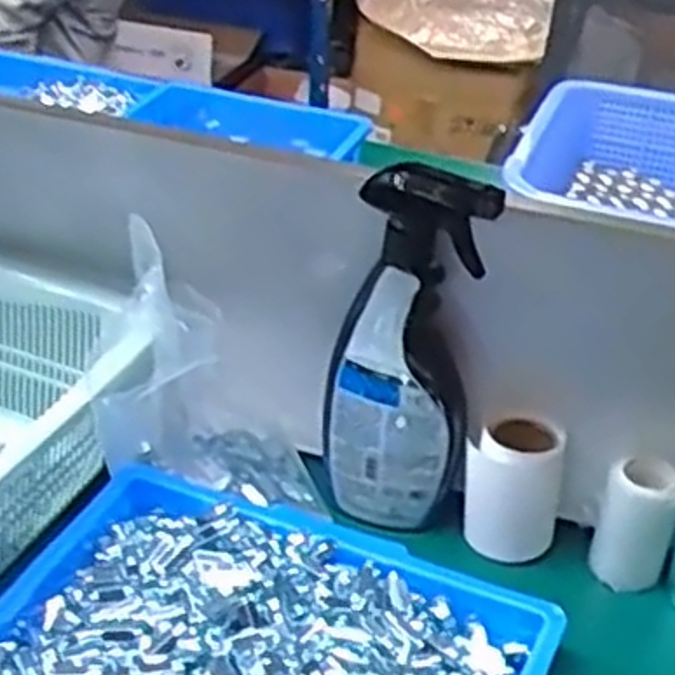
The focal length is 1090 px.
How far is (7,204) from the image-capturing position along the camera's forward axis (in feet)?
2.575

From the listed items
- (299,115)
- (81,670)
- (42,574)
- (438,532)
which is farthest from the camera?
(299,115)

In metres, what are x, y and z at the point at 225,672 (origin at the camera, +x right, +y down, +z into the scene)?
(-0.058, 0.175, 0.568)

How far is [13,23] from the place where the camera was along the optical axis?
1636 millimetres

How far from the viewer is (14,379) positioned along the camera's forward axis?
2.673ft

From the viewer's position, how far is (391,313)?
0.667m

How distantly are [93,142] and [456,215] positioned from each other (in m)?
0.242

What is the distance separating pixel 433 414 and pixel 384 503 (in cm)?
8.6

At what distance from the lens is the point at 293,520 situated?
0.683 m

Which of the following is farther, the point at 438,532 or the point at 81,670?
the point at 438,532

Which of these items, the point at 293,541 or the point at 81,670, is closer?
the point at 81,670

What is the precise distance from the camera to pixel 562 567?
0.705 meters

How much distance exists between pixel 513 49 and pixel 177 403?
196.3 cm

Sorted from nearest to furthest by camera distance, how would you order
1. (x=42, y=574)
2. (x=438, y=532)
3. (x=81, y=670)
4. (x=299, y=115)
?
(x=81, y=670) → (x=42, y=574) → (x=438, y=532) → (x=299, y=115)

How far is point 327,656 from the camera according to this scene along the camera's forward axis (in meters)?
0.578

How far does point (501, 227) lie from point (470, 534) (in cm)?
21.9

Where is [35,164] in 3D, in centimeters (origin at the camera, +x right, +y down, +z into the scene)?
(-20.2, -11.6, 74.2)

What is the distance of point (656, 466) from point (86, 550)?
359 mm

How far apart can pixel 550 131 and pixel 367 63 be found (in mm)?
1883

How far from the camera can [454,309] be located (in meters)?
0.666

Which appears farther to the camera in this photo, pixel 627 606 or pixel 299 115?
pixel 299 115

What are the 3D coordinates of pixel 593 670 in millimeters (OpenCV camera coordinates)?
(156, 203, 649)

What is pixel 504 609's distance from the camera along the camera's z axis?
61.8cm
